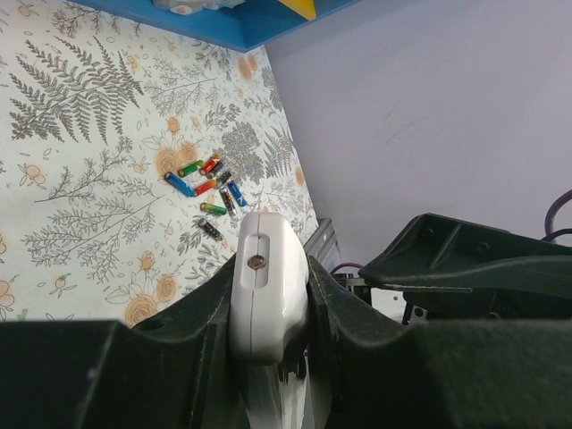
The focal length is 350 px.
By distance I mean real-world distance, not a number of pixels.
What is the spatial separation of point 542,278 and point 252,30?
1.856 ft

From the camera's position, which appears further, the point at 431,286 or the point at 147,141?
the point at 147,141

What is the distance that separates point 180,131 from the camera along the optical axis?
442 mm

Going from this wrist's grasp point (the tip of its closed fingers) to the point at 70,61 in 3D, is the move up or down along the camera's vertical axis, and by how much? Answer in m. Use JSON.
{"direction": "up", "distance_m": 0.164}

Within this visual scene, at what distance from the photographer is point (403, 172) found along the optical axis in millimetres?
722

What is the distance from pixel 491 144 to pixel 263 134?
419mm

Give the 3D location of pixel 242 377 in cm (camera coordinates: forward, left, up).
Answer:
(9.4, 1.0, -4.3)

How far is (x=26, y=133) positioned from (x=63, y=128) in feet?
0.108

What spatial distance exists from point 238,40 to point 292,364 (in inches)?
23.11

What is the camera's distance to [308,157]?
79.3cm

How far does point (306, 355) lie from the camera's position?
0.111 m

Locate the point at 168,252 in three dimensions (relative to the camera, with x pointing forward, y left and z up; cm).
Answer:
(39.3, 12.4, -3.9)

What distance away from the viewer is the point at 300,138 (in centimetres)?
78.4

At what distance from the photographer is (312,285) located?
4.11 inches

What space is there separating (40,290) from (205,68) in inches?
14.47

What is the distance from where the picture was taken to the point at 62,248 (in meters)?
0.292

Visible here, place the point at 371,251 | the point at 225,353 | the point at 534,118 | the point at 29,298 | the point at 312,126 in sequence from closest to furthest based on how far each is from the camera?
the point at 225,353, the point at 29,298, the point at 534,118, the point at 312,126, the point at 371,251

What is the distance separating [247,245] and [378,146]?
67.6 centimetres

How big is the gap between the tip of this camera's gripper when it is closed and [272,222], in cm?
4.8

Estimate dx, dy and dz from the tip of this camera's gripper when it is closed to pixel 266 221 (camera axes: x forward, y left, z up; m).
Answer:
(-0.045, 0.002, 0.017)

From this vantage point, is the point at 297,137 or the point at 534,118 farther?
the point at 297,137

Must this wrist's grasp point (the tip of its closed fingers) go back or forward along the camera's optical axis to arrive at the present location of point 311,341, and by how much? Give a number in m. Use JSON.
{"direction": "back", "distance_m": 0.050}

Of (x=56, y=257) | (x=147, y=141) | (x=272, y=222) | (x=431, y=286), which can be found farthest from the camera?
(x=147, y=141)

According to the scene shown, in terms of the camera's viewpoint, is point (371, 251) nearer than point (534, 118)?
No

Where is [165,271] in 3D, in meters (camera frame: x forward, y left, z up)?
(0.385, 0.125, -0.059)

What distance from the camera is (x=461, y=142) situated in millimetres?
658

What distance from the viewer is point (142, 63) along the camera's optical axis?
1.315 feet
